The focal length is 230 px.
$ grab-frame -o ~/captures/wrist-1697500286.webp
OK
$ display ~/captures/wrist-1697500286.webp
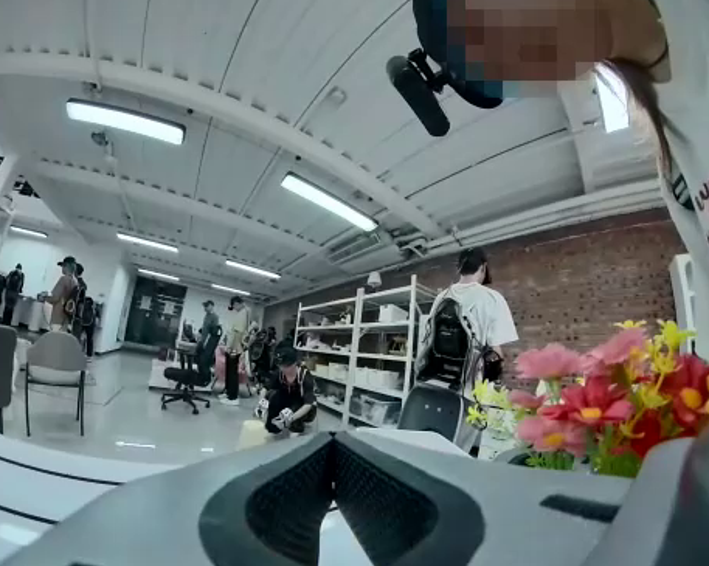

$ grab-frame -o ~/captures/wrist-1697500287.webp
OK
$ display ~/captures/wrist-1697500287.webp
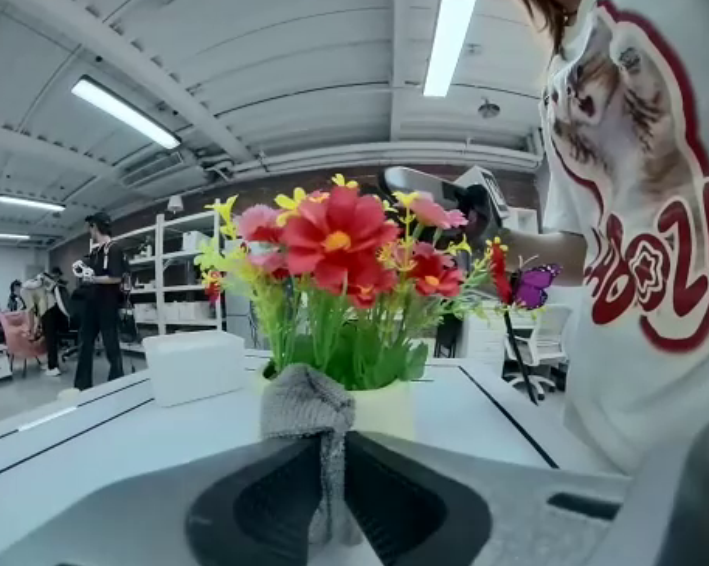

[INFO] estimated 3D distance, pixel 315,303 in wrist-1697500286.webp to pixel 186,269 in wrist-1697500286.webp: 3.3 m
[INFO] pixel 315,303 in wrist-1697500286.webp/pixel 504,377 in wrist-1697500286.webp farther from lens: pixel 315,303 in wrist-1697500286.webp
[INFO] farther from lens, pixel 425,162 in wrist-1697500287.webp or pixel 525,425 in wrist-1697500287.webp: pixel 425,162 in wrist-1697500287.webp
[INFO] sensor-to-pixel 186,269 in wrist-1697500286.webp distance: 4.8 m
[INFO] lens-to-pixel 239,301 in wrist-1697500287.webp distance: 2.4 m
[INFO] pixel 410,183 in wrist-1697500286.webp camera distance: 2.7 m
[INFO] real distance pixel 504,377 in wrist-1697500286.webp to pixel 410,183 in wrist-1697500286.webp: 2.4 m
